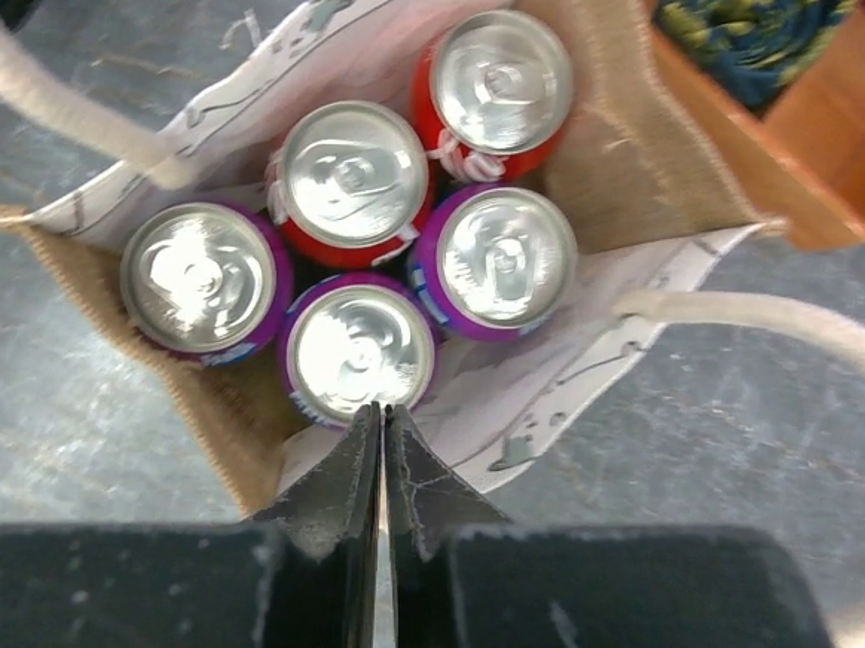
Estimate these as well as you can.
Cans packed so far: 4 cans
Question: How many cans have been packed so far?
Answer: So far, 4 cans have been packed.

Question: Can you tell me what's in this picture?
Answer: A dark two-fingered gripper is positioned above an open paper bag with rope-like handles, holding red and purple drink cans, on a grey surface.

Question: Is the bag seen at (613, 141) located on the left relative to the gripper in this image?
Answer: no

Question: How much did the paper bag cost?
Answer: Can't tell from the photo.

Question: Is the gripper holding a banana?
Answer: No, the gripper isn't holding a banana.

